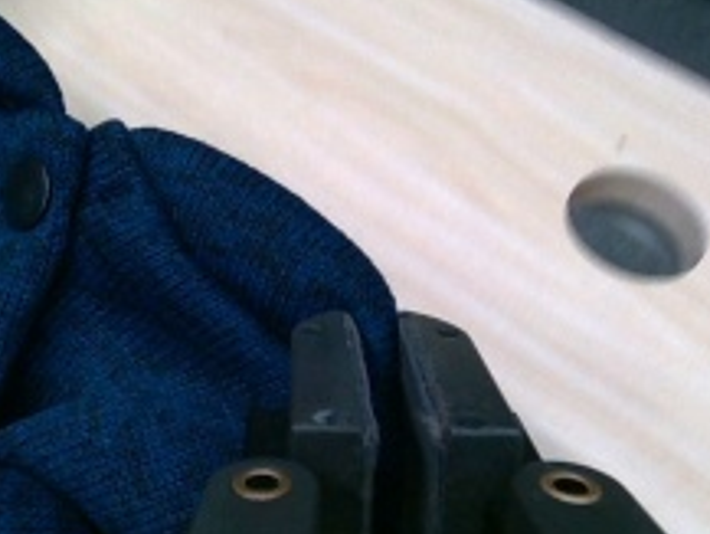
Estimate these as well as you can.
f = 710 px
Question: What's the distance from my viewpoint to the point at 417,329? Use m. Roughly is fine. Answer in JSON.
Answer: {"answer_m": 0.10}

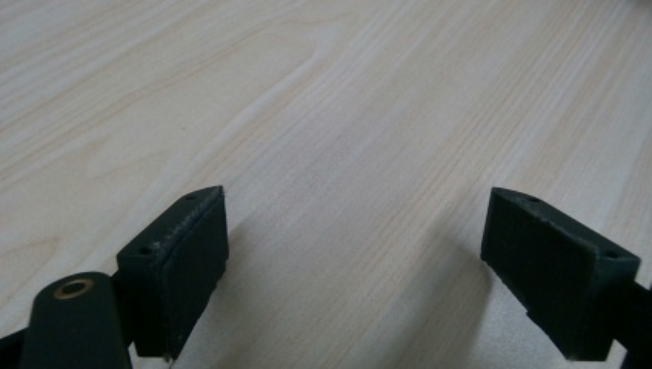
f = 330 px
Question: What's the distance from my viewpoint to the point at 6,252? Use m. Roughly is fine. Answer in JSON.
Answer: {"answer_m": 0.10}

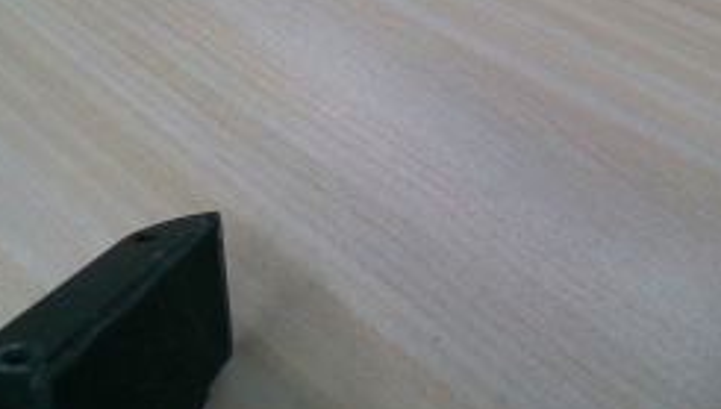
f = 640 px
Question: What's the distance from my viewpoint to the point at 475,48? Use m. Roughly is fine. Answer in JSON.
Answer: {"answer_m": 0.12}

